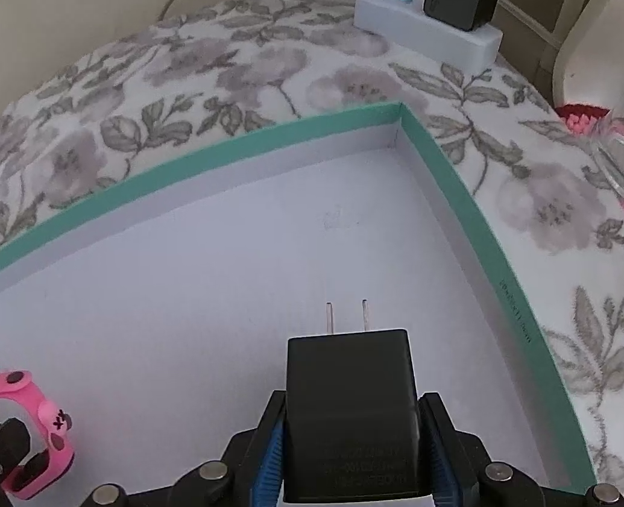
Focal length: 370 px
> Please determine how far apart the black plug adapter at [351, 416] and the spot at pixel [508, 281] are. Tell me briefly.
Estimated: 8.1 centimetres.
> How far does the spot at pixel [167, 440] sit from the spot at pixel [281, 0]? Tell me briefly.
Approximately 39.0 centimetres.
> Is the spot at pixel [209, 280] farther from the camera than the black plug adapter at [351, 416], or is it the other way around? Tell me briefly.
I'd go with the spot at pixel [209, 280].
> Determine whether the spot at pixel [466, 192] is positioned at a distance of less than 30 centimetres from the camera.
Yes.
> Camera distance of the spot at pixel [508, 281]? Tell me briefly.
Close to 12.9 centimetres.
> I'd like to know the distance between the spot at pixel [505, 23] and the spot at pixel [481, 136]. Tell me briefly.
My estimate is 23.6 centimetres.
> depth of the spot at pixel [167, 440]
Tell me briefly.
Close to 13.5 centimetres.
